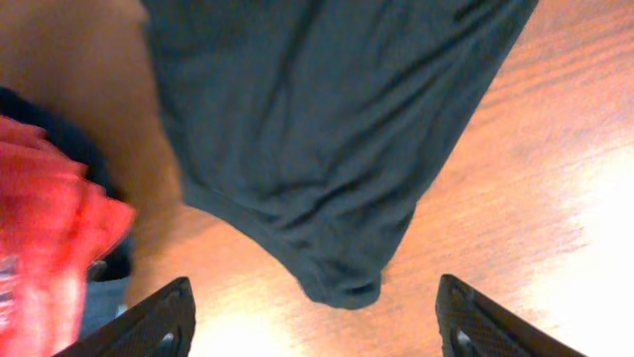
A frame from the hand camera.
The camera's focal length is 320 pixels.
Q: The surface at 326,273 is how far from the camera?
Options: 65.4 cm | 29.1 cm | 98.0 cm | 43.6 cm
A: 29.1 cm
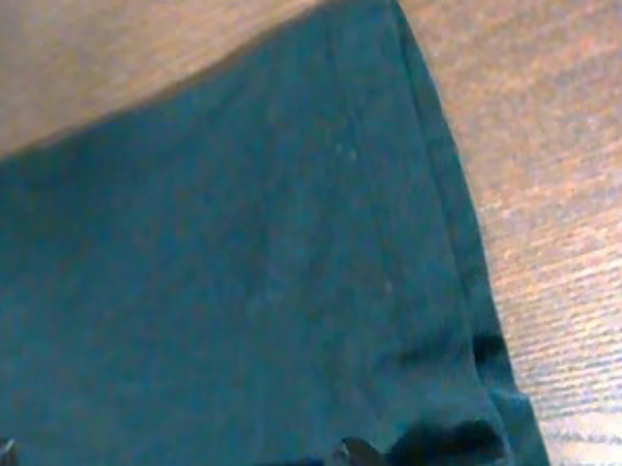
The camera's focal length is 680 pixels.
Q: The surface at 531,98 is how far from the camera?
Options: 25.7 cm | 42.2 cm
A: 25.7 cm
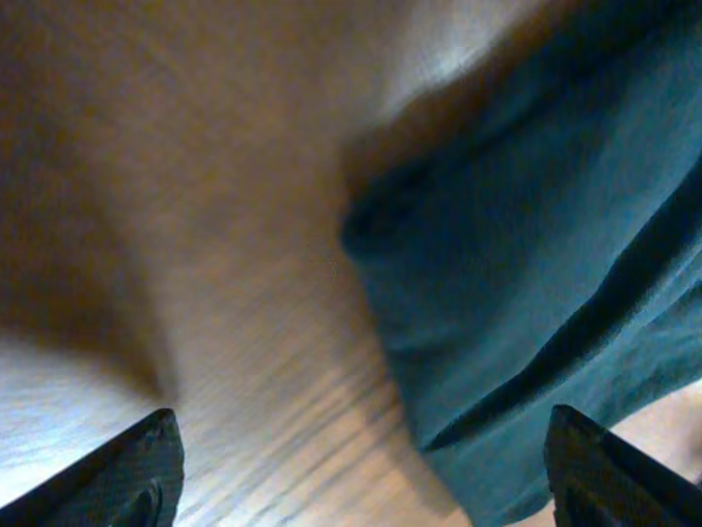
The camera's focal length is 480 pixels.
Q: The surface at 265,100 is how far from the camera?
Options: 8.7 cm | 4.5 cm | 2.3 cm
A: 8.7 cm
